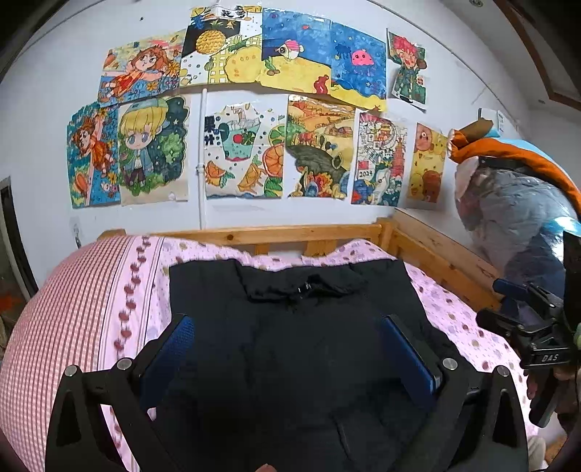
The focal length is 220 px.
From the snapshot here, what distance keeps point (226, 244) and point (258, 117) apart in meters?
0.436

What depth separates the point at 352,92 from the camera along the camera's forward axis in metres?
0.647

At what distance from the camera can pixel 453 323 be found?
38.4cm

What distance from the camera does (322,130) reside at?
2.300ft

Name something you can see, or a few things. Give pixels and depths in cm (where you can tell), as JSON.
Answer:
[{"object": "large black padded jacket", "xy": [290, 326], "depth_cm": 35.0}, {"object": "side rail", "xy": [443, 261], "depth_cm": 62.2}, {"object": "pink dotted bedsheet", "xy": [454, 312], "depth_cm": 41.0}, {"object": "checked pink cover", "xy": [62, 309]}, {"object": "wooden headboard", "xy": [275, 232], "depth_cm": 76.2}]

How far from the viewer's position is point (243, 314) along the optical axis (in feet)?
1.206

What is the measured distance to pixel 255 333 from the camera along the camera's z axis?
0.340 metres

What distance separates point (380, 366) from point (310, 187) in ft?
2.160

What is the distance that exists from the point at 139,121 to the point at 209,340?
70.0 cm

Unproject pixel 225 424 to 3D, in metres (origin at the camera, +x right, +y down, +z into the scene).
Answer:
(-0.073, 0.205, 0.203)

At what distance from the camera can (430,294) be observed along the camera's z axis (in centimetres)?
48.1

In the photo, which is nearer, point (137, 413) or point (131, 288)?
point (137, 413)

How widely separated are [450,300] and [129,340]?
684 mm

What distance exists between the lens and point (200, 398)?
0.228 metres

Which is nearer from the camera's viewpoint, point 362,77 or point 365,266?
point 365,266

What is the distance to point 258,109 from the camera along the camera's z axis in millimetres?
617

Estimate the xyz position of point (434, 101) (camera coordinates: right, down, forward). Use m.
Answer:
(0.716, -0.740, 0.725)

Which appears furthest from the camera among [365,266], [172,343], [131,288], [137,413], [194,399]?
[365,266]
